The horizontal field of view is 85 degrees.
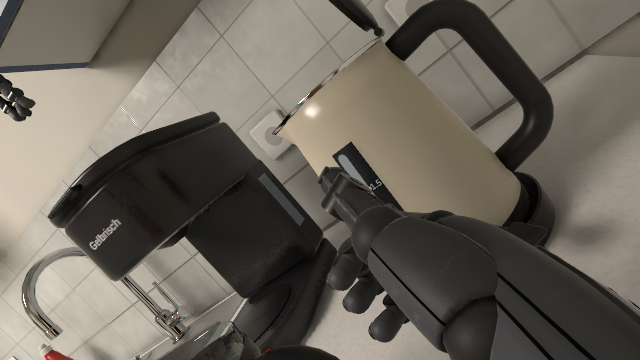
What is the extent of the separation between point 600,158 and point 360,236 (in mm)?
328

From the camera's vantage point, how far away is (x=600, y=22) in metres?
0.530

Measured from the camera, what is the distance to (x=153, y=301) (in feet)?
2.944

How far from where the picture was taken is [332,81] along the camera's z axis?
0.905ft

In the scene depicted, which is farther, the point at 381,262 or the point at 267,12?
the point at 267,12

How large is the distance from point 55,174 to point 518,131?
3.491ft

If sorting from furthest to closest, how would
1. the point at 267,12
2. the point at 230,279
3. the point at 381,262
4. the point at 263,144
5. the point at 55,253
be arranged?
1. the point at 55,253
2. the point at 263,144
3. the point at 267,12
4. the point at 230,279
5. the point at 381,262

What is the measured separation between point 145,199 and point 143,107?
0.469 m

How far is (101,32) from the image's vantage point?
2.359ft

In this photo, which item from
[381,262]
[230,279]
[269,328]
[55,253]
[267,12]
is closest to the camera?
[381,262]

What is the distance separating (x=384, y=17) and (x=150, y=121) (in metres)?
0.545

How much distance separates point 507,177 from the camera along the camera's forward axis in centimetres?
29.8

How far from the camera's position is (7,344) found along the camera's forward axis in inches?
49.51

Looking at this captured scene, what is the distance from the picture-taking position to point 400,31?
11.66 inches

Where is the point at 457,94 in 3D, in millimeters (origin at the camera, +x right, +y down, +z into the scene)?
(241, -150, 613)

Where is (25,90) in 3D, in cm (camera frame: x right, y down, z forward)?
(-71.3, -21.7, 84.6)

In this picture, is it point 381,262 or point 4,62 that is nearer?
point 381,262

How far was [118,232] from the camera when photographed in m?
0.395

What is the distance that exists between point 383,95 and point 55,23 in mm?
649

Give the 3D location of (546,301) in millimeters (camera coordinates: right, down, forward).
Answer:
(41, 22, 64)

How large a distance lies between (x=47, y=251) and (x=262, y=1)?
0.959m

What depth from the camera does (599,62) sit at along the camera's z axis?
1.615 feet

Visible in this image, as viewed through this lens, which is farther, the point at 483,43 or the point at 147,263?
the point at 147,263
